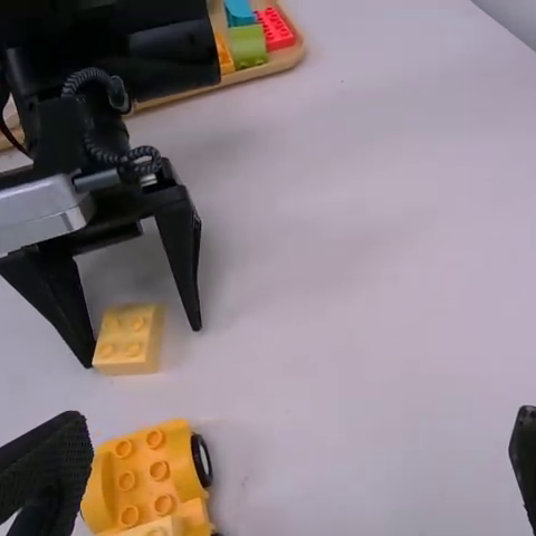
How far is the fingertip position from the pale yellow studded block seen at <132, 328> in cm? 19.6 cm
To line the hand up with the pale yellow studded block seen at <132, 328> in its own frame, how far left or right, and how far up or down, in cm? 10.0 cm to the left and 7.3 cm down
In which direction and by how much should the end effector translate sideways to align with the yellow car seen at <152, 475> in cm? 7.2 cm to the left
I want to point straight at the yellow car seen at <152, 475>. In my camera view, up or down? Down
